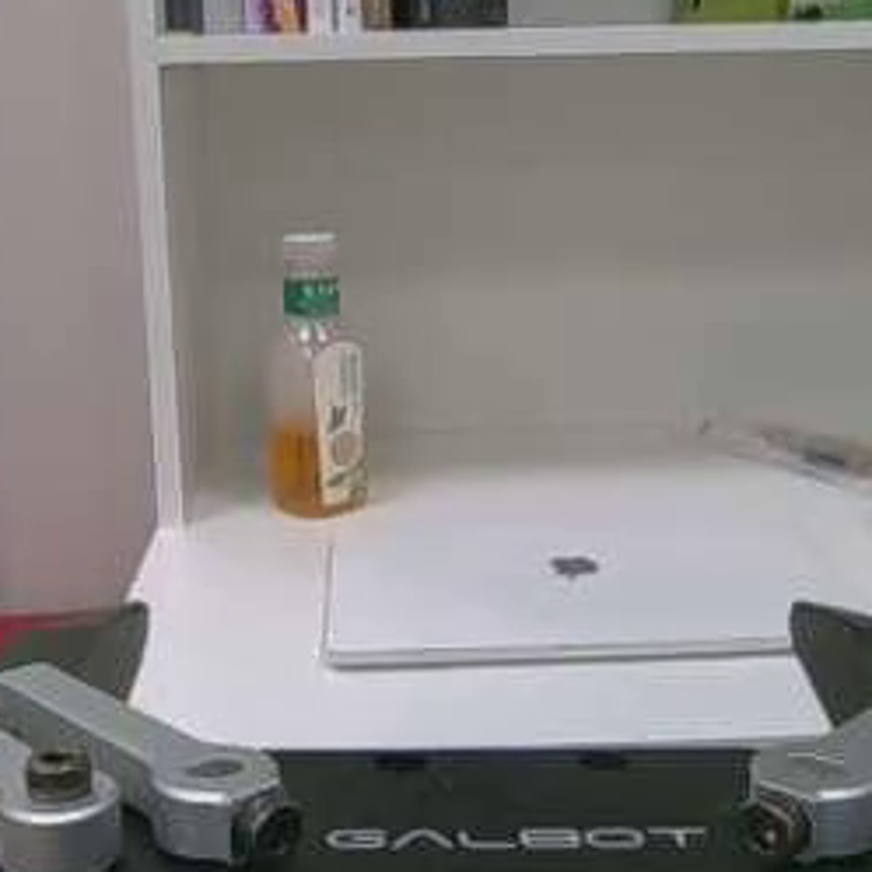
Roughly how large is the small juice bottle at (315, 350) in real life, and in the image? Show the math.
True span ≈ 20.2 cm
Opposite edges: (315, 236), (315, 516)
Apparent span = 516 − 236 = 280 px
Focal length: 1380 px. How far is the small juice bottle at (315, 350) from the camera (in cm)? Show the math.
Distance from the camera = focal length × true span / apparent span = 1380 × 20.2 / 280 = 99.6 cm
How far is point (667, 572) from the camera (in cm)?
85.5
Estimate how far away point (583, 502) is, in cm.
102.6
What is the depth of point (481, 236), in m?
1.197
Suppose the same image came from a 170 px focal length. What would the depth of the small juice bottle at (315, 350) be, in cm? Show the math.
Distance from the camera = focal length × true span / apparent span = 170 × 20.2 / 280 = 12.3 cm
